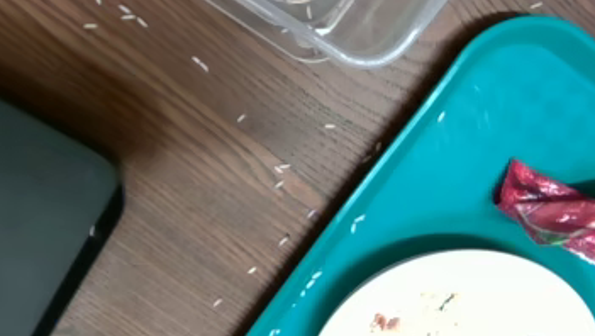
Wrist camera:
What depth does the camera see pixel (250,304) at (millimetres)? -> ~342mm
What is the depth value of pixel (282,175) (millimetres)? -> ~323mm
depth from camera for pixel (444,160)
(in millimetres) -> ~329mm
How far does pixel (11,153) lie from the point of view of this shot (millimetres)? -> ~296mm
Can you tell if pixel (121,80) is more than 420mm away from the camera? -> no
